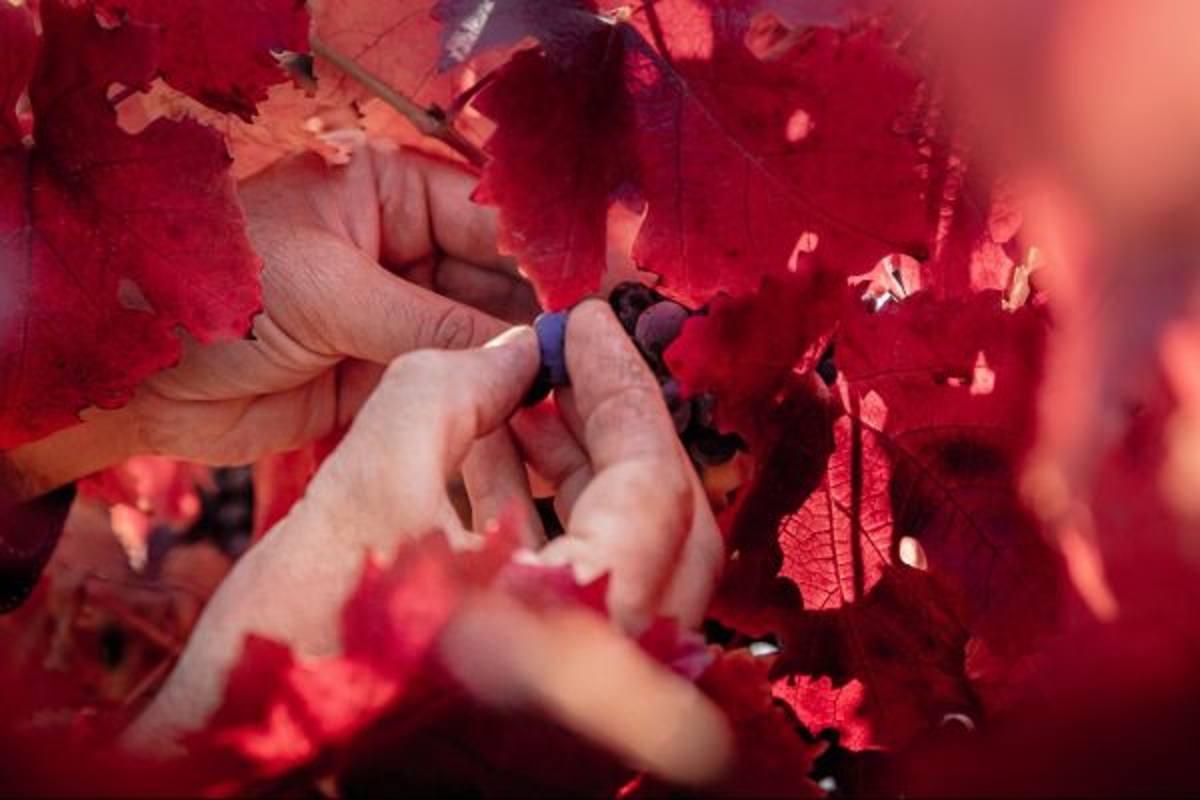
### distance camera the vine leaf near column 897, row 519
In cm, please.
That's 34.5 cm.

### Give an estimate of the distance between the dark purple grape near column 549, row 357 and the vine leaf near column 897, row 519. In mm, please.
Close to 73 mm.

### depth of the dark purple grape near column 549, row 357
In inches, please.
13.9 in or so.

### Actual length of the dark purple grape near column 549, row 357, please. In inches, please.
It's 0.7 in long.

